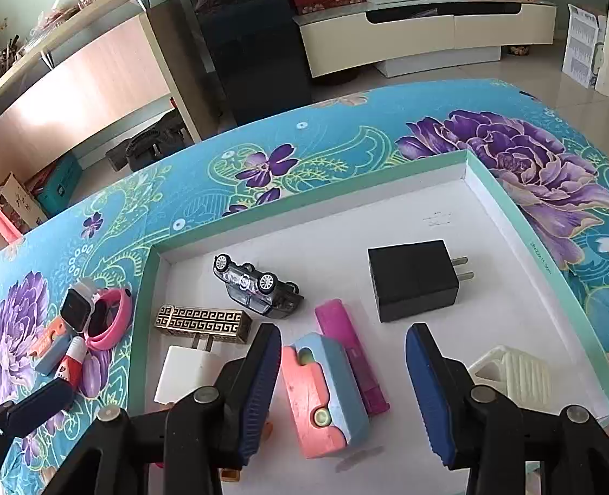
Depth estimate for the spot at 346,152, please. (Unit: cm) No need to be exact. 32 centimeters
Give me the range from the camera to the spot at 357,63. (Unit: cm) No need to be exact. 117 centimeters
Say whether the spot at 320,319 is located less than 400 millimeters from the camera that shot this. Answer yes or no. yes
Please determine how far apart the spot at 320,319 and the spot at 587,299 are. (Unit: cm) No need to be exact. 19 centimeters
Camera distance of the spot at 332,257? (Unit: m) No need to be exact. 0.25 meters
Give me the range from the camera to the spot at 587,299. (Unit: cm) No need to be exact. 16 centimeters
